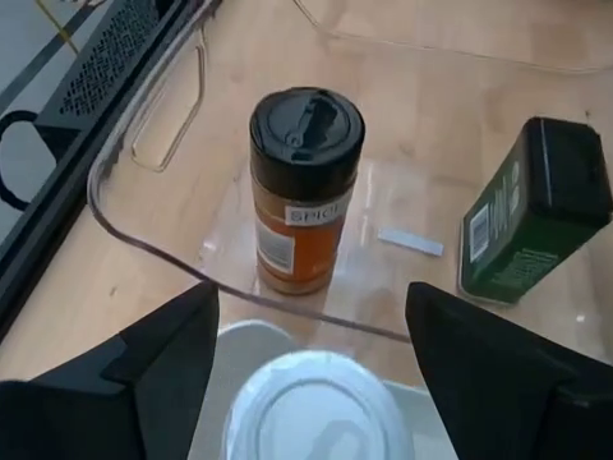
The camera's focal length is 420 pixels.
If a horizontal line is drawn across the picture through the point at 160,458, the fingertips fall above it.
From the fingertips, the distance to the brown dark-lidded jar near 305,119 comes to 8.1 centimetres.
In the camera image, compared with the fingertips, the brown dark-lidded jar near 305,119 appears higher.
